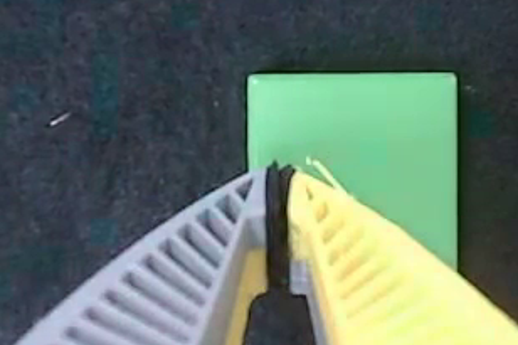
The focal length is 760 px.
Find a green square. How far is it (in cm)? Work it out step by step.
Position in the image: (352, 145)
Edges: (249, 169), (458, 169)
Span in the image = 458 - 249 = 209 px
Physical span ≈ 3.5 cm
Distance from the camera = focal length * physical span / span in the image = 760 * 3.5 / 209 = 12.7 cm
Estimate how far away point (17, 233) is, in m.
0.132
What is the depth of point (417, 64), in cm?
13.4
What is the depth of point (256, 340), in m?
0.134
